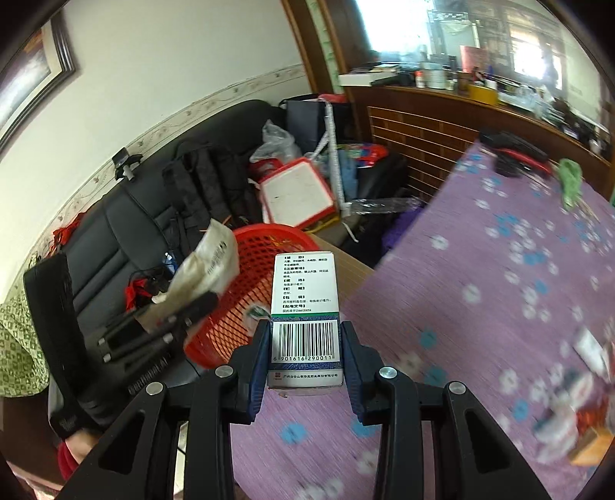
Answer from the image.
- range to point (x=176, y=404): 6.2 cm
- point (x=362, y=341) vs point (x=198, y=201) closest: point (x=362, y=341)
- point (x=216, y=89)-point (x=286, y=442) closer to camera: point (x=286, y=442)
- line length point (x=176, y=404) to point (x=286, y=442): 16.7 cm
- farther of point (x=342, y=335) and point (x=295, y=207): point (x=295, y=207)
